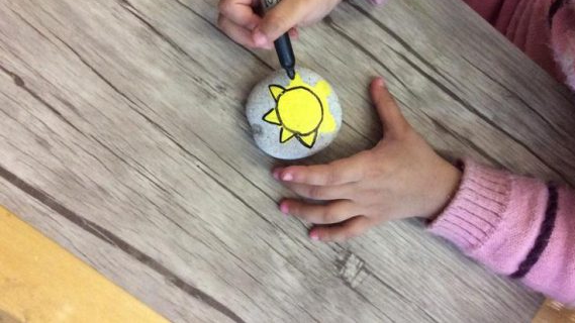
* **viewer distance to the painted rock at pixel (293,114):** 0.682 m.
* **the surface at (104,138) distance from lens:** 0.677 m.
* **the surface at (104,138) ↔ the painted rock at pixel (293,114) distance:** 0.128 m.
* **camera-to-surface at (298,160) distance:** 0.710 m.
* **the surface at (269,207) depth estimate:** 0.705 m.
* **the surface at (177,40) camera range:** 0.694 m.
